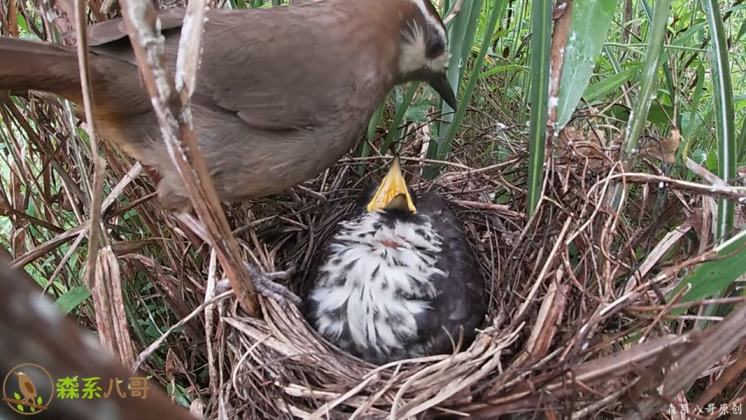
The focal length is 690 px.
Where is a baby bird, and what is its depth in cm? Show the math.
Pixel: (397, 278)
Opposite edges: (375, 363), (397, 157)
Span in the image = sqrt((397 - 375)^2 + (363 - 157)^2) = 207 px
Physical span: about 7.8 cm
Depth = focal length * physical span / span in the image = 690 * 7.8 / 207 = 26.0 cm
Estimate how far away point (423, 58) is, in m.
0.29
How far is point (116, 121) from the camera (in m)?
0.24
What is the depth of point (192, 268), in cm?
26.1
